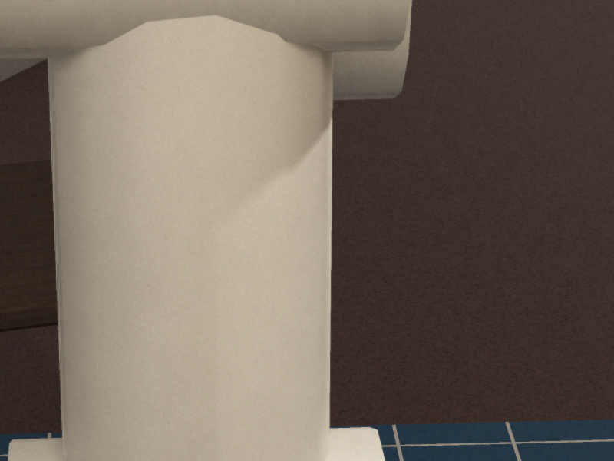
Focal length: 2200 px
Where along the depth axis is the point at 357,429, counting from the camera? (Unit: cm)
67.2 cm

Of the point at 352,297 and the point at 54,443, which sits deeper in the scene?
the point at 352,297

If I'm looking through this camera, how far away is the point at 340,421? (Unit: cm)
304.3 cm

How far does the camera sit from the point at 222,359? (Unit: cm)
59.6 cm

How far off is the point at 358,444 from whoever took this picture? (Unit: cm)
65.3 cm

what is distance of the point at 202,11 to the camera
(Unit: cm)
55.9 cm

how far apart the point at 222,359 and the point at 358,444
(Unit: cm)
7.4 cm

Judging from the image, how far is the point at 340,421 from the point at 357,429? (Unit: cm)
238.0 cm

